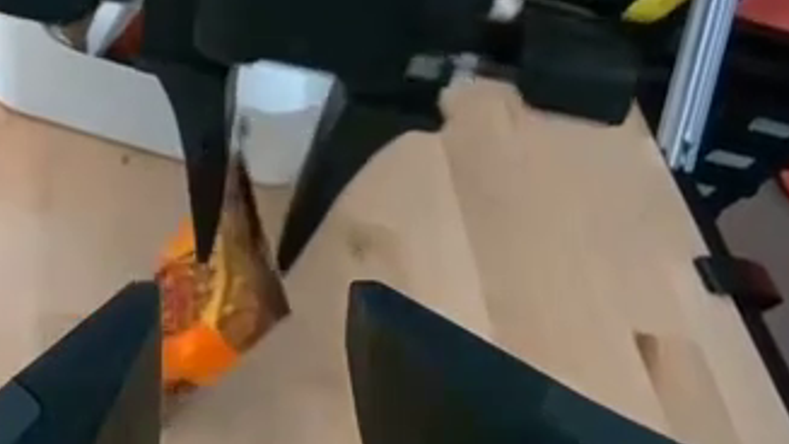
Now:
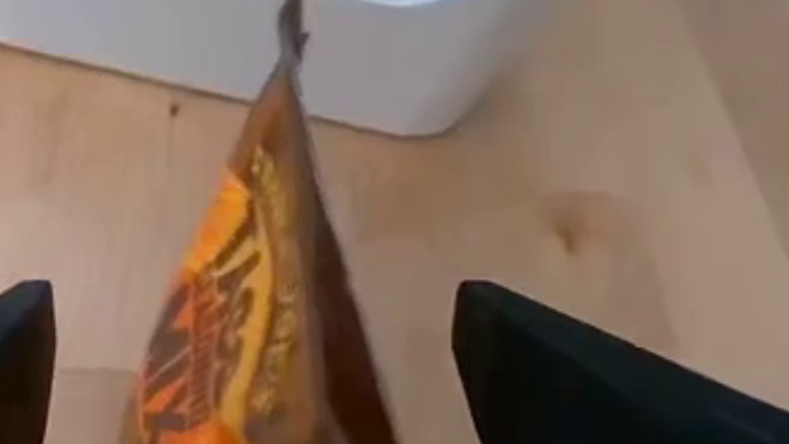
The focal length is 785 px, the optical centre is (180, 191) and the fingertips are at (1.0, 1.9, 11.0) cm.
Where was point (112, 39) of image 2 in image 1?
[91, 115]
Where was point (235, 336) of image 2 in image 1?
[205, 288]
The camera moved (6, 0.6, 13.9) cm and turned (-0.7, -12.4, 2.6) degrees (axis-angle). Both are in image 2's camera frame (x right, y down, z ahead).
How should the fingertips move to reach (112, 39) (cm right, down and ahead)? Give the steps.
Same point in image 1: (91, 115)
Lens distortion: small
Without the rotation = (91, 115) rotated by (0.7, 12.4, -2.6) degrees = (258, 106)
Shift in x = 258 - 112 = 146 px
Pixels from centre = 258 - 180 = 78 px
Depth = (focal length * move right - pixels from centre * move ahead) / shift = (785 * 6 - 78 * 13.9) / 146 = (4710 - 1084.2) / 146 = 3625.8 / 146 = 24.8 cm
Right of the camera = (x - centre x) * depth / focal length = (112 - 180) * 24.8 / 785 = -2.1 cm
Down from the camera = (y - centre y) * depth / focal length = (39 - 191) * 24.8 / 785 = -4.8 cm
Offset = (right, down, depth) - fingertips = (-2.1, -4.8, 24.8) - (1.0, 1.9, 11.0) = (-3.1, -6.7, 13.8) cm
Would the fingertips close on that exact spot? no
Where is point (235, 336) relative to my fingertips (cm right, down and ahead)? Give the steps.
Same point in image 1: (205, 288)
Lens distortion: small
Without the rotation = (205, 288) rotated by (0.7, 12.4, -2.6) degrees = (383, 276)
Shift in x = 383 - 235 = 148 px
Pixels from centre = 383 - 180 = 203 px
Depth = (focal length * move right - pixels from centre * move ahead) / shift = (785 * 6 - 203 * 13.9) / 148 = (4710 - 2821.7) / 148 = 1888.3 / 148 = 12.8 cm
Right of the camera = (x - centre x) * depth / focal length = (235 - 180) * 12.8 / 785 = 0.9 cm
Down from the camera = (y - centre y) * depth / focal length = (336 - 191) * 12.8 / 785 = 2.4 cm
Offset = (right, down, depth) - fingertips = (0.9, 2.4, 12.8) - (1.0, 1.9, 11.0) = (-0.1, 0.5, 1.8) cm
Would the fingertips close on that exact spot? no
